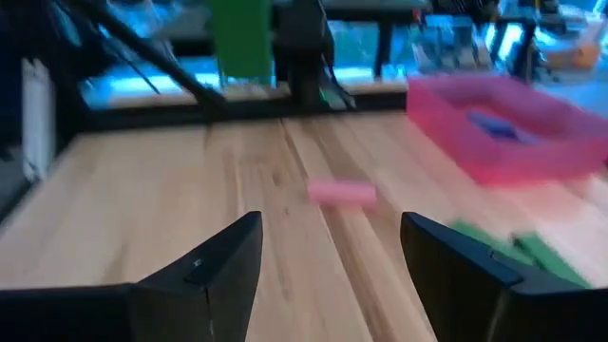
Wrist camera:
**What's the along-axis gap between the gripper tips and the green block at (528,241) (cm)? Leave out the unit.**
14.9

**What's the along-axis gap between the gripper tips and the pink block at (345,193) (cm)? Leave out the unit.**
21.3

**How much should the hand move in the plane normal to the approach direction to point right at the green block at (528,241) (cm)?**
right by 19.1 / down by 10.6

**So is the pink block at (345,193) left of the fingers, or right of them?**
right

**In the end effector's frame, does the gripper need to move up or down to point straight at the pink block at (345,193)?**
down

